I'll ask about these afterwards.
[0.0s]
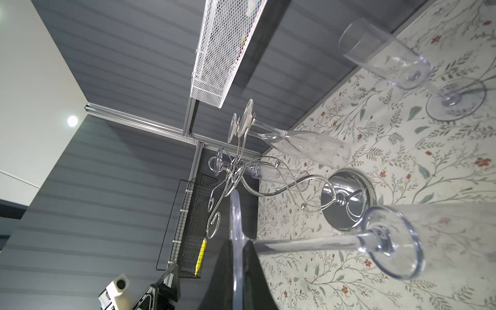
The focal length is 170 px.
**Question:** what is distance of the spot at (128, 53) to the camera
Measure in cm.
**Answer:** 60.2

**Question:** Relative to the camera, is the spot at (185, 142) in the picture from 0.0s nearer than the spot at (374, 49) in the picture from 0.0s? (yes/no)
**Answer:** no

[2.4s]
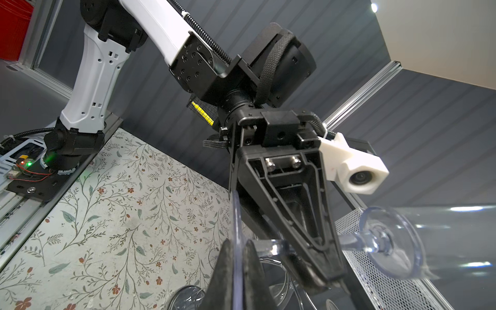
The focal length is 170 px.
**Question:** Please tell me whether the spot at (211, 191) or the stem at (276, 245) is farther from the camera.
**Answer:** spot at (211, 191)

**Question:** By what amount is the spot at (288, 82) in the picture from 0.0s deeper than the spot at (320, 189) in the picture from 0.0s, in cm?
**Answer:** 8.7

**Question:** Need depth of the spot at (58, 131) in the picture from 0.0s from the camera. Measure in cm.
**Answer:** 72.3

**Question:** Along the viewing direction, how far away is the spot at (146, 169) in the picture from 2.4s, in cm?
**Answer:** 63.7

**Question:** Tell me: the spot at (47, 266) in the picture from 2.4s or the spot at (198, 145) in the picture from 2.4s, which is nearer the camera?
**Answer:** spot at (47, 266) in the picture from 2.4s

